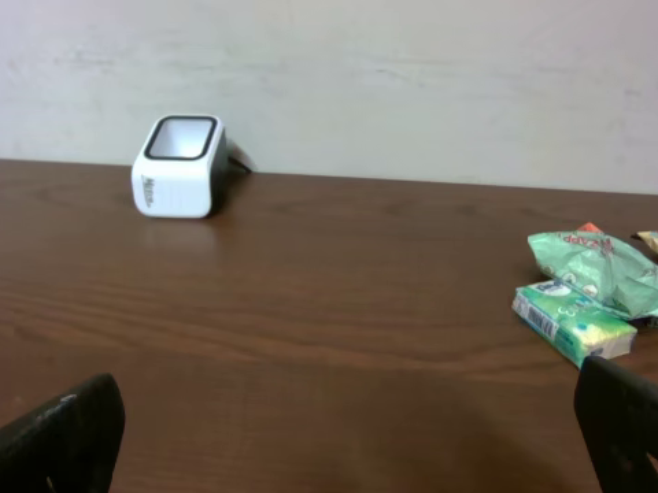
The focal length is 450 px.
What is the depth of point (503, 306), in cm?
38.6
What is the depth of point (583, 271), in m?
0.35
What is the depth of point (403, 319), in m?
0.37
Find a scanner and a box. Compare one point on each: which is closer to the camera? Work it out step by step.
Scanner: at (180, 167), depth ≈ 48.2 cm
Box: at (573, 319), depth ≈ 33.0 cm
Compare the depths: 33.0 < 48.2
Answer: box
